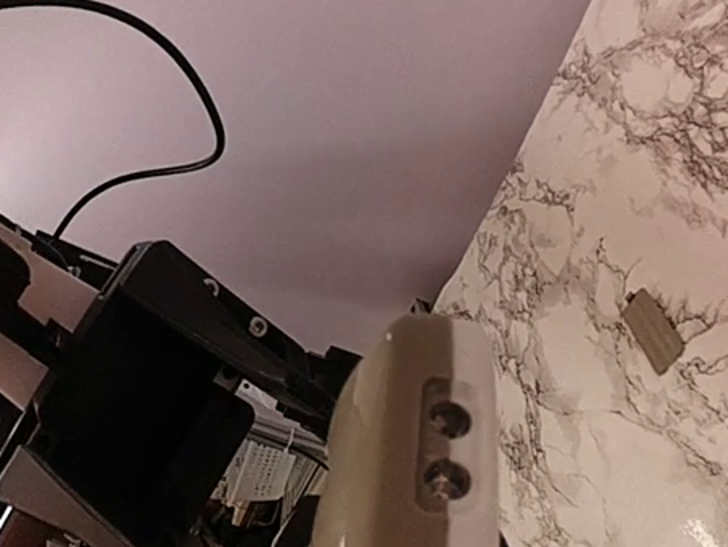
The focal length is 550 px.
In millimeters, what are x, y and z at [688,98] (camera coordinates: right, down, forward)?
(234, -122, 334)

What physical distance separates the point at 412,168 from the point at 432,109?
79mm

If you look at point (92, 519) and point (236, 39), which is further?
point (236, 39)

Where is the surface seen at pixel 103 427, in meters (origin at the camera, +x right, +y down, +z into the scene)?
(-0.083, 0.050, 0.158)

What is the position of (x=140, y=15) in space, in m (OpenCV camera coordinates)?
(-0.278, -0.313, 0.588)

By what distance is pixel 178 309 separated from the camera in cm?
14.8

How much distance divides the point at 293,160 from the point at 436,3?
0.263 meters

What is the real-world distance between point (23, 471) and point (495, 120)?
25.26 inches

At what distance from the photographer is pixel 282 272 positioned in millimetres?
739

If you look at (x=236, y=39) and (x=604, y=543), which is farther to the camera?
(x=236, y=39)

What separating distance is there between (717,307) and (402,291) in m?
0.515

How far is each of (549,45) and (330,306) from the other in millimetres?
454

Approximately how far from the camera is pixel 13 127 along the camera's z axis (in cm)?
63.2

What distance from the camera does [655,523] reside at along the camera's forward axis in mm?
242

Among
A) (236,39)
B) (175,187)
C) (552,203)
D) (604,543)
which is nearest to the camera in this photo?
(604,543)

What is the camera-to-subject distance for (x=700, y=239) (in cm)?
28.9

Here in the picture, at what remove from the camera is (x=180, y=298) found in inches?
5.92

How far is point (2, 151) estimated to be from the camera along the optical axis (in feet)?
2.117

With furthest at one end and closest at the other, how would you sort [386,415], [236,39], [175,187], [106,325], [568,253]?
1. [175,187]
2. [236,39]
3. [568,253]
4. [106,325]
5. [386,415]

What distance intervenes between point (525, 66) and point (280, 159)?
32.9 cm

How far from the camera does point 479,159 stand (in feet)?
2.230

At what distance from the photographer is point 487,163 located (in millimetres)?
682

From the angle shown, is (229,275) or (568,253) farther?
(229,275)
